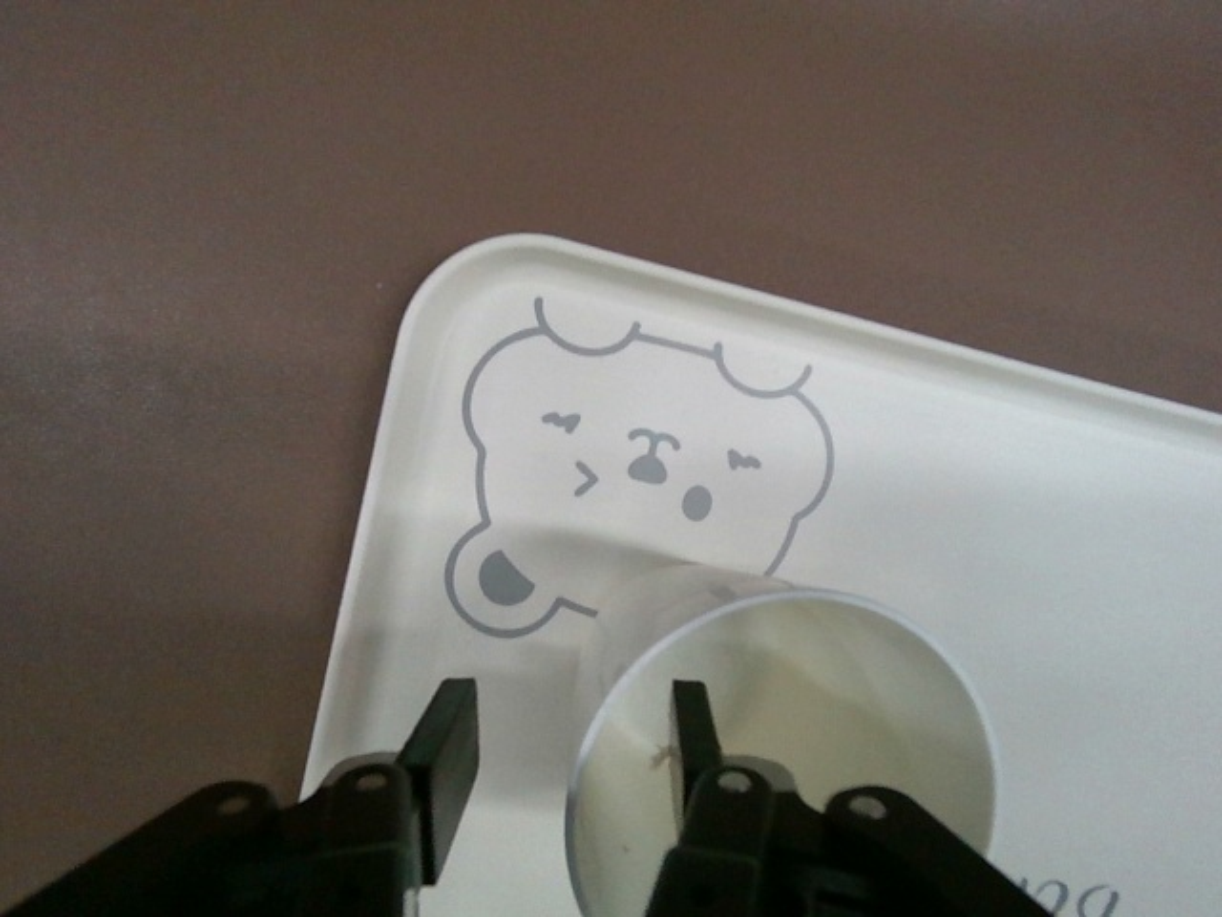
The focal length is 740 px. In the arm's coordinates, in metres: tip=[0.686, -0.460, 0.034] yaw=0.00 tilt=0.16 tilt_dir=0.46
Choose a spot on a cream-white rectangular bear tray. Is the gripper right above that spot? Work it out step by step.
Cream-white rectangular bear tray: at (600, 415)
Spot straight below the gripper: (570, 746)
Error right in the image ≈ 0.012 m
Error up in the image ≈ 0.075 m
Image right, in the arm's axes = (cos(yaw), sin(yaw)) = (cos(0.00), sin(0.00)) = (1.000, 0.000)
Image up, in the arm's axes = (-sin(yaw), cos(yaw)) = (0.000, 1.000)
Move = error right × image right + error up × image up = 0.012 × (1.000, 0.000) + 0.075 × (0.000, 1.000) = (0.012, 0.075) m
Goal = tip + move = (0.686, -0.460) + (0.012, 0.075) = (0.698, -0.385) m
Distance to move = √(0.012² + 0.075²) = 0.076 m
Lined up (within 0.02 m)? 0.076 ≥ 0.02, so no
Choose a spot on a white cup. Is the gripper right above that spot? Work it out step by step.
White cup: at (829, 686)
Spot straight below the gripper: (570, 746)
Error right in the image ≈ 0.065 m
Error up in the image ≈ 0.007 m
Image right, in the arm's axes = (cos(yaw), sin(yaw)) = (cos(0.00), sin(0.00)) = (1.000, 0.000)
Image up, in the arm's axes = (-sin(yaw), cos(yaw)) = (0.000, 1.000)
Move = error right × image right + error up × image up = 0.065 × (1.000, 0.000) + 0.007 × (0.000, 1.000) = (0.065, 0.007) m
Goal = tip + move = (0.686, -0.460) + (0.065, 0.007) = (0.751, -0.453) m
Distance to move = √(0.065² + 0.007²) = 0.065 m
Lined up (within 0.02 m)? 0.065 ≥ 0.02, so no
